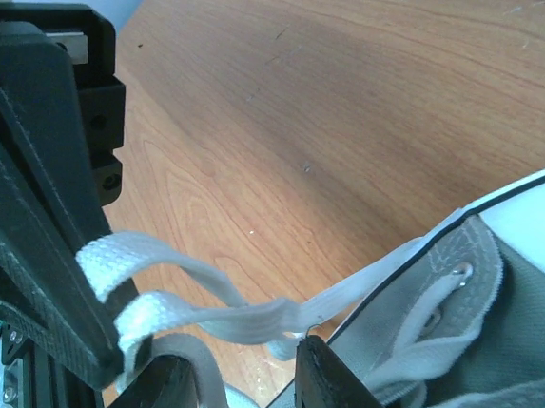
need to line the fingers up with the shoe seen at (442, 338), which way, left or right?
Options: right | left
right
